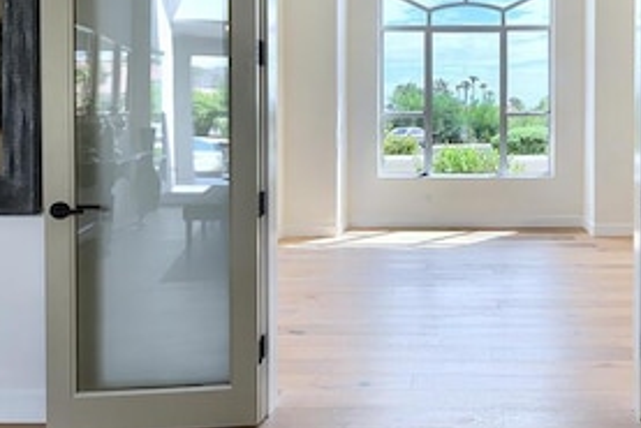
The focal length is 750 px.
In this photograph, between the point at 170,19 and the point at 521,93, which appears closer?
the point at 170,19

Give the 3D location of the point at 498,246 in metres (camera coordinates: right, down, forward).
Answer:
(1.70, 0.31, 7.03)

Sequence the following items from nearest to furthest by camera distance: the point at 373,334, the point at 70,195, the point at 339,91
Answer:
the point at 70,195, the point at 373,334, the point at 339,91

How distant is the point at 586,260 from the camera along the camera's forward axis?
625cm

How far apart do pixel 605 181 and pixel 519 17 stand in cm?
211

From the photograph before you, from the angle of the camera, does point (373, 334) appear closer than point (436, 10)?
Yes

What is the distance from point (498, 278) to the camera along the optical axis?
5705 mm

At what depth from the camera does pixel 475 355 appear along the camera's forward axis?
3.98m

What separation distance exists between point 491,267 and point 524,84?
2.96 metres

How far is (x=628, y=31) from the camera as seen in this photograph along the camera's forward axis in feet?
23.8

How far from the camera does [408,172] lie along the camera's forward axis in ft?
27.8

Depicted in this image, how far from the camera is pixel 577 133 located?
795 cm

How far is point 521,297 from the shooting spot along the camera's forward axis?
5.13m

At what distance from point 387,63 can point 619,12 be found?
263 cm

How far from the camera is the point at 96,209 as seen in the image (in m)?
3.27

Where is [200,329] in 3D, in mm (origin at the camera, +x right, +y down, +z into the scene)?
(-473, 466, 3350)

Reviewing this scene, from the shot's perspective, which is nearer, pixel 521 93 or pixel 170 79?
pixel 170 79

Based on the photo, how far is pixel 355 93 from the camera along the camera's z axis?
27.4 feet

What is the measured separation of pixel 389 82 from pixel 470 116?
1.01 metres

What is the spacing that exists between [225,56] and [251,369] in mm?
1289

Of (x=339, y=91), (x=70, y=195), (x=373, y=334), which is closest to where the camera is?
(x=70, y=195)

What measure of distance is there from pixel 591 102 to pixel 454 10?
6.21ft

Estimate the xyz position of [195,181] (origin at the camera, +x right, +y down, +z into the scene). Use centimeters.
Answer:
(-50, -15, 329)
